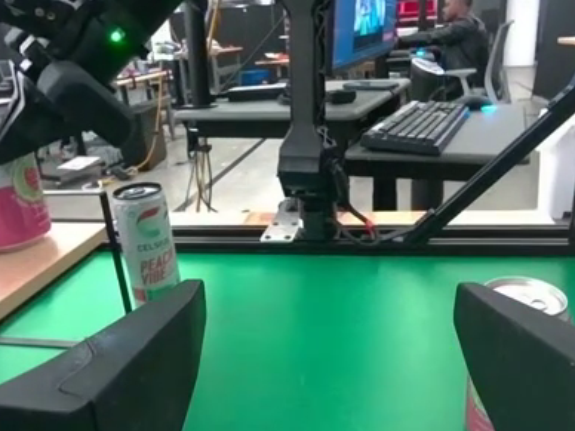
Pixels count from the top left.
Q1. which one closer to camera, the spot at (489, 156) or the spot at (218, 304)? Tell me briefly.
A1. It's the spot at (218, 304).

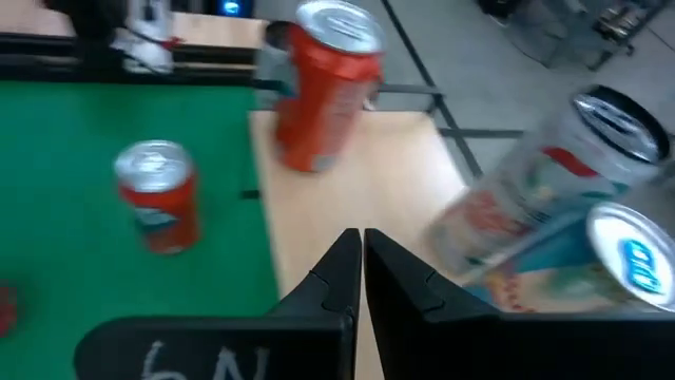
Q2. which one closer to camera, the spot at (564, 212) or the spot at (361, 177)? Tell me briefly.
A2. It's the spot at (564, 212).

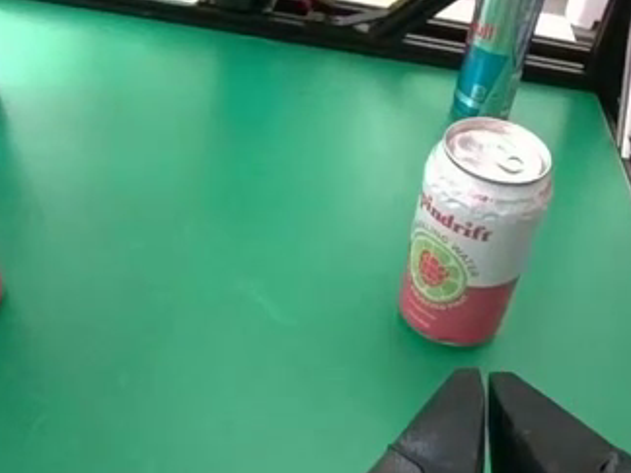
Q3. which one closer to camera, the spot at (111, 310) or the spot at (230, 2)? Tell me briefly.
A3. It's the spot at (111, 310).

